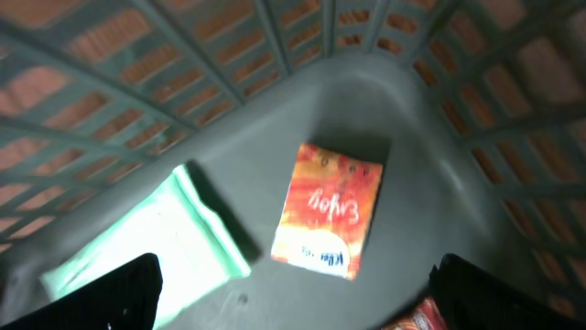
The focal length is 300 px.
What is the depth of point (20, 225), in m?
0.188
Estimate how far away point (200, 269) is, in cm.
19.7
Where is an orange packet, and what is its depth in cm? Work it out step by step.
Location: (322, 229)
Endpoints: (311, 270), (343, 155)
Apparent size = √((343 - 311)² + (270 - 155)²) = 119 px
Real size ≈ 7.1 cm
Distance = focal length × real size / apparent size = 300 × 7.1 / 119 = 17.9 cm
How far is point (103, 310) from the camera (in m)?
0.073
